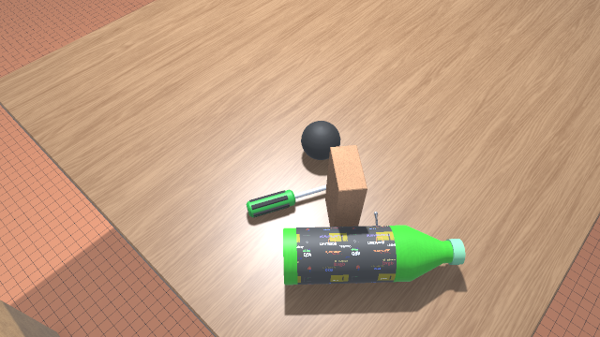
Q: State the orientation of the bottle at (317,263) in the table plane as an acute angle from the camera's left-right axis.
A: Approximately 2 deg.
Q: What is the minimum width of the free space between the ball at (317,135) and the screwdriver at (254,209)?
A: Approximately 39 millimeters.
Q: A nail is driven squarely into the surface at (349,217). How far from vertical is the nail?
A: Approximately 90 deg.
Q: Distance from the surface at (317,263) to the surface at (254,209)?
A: Approximately 125 millimeters.
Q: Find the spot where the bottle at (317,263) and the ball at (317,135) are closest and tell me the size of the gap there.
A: Approximately 118 millimeters.
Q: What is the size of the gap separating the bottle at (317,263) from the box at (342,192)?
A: Approximately 4 millimeters.
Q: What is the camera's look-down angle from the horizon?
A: Approximately 54 deg.
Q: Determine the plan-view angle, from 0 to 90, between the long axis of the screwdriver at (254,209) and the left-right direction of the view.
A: Approximately 19 deg.
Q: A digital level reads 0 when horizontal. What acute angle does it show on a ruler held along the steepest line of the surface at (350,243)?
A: Approximately 3 deg.
